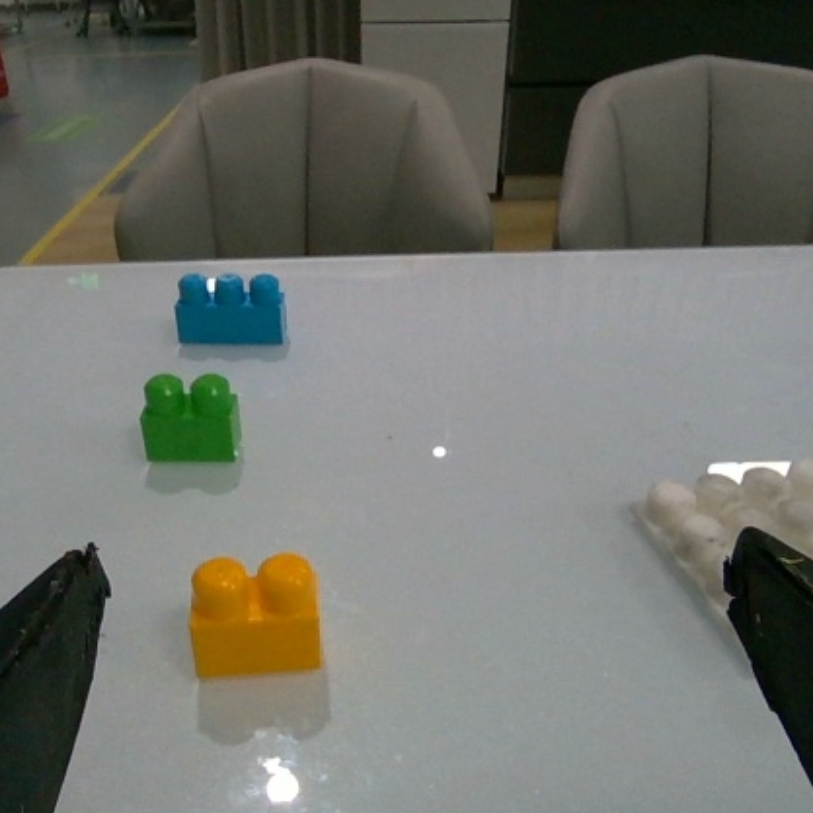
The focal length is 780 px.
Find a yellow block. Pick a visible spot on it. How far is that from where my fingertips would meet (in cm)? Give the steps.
Where the fingertips would meet: pixel (391, 537), depth ≈ 10.2 cm
Yellow block: pixel (256, 615), depth ≈ 37.4 cm
Forward = object depth − fingertip depth = 37.4 − 10.2 = 27.2 cm
Right of the fingertips ≈ -4.1 cm
Down from the fingertips ≈ 9.5 cm
Distance = √(forward² + right² + down²) = √(27.2² + (-4.1)² + 9.5²) = 29.1 cm
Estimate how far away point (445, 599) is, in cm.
43.3
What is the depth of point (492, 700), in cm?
37.6
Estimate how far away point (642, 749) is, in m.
0.35
